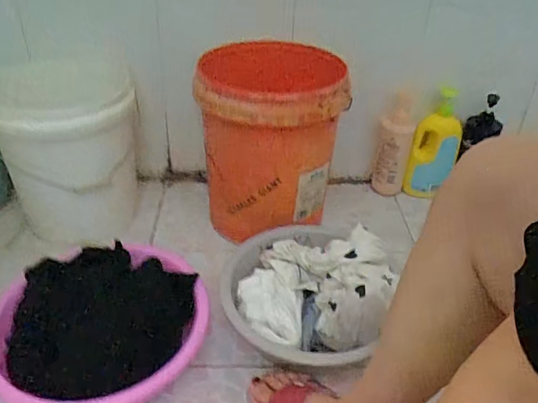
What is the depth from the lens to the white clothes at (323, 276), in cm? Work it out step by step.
Edge pixels: (237, 285), (396, 285)
Real size across the line of sight ≈ 27.8 cm
Size in pixels = 396 - 237 = 159 px
Focal length ≈ 480 px
Depth = focal length × real size / size in pixels = 480 × 27.8 / 159 = 83.9 cm
